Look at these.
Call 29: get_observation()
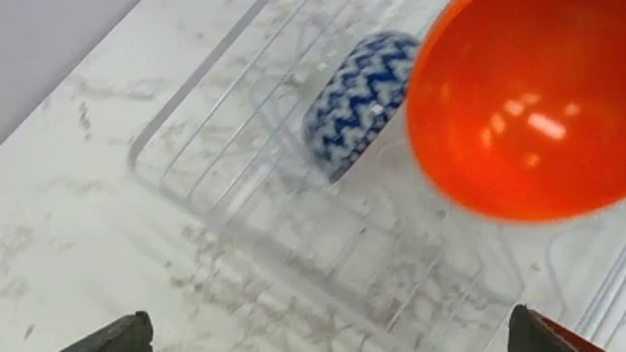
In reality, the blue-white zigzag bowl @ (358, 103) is 4.7 cm wide.
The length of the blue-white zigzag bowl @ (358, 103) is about 9.8 cm.
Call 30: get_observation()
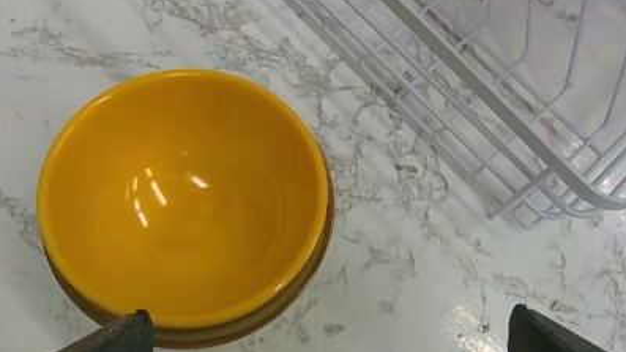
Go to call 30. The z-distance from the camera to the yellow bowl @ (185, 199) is 27.3 cm.
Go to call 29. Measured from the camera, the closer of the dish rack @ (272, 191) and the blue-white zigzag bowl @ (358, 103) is the blue-white zigzag bowl.
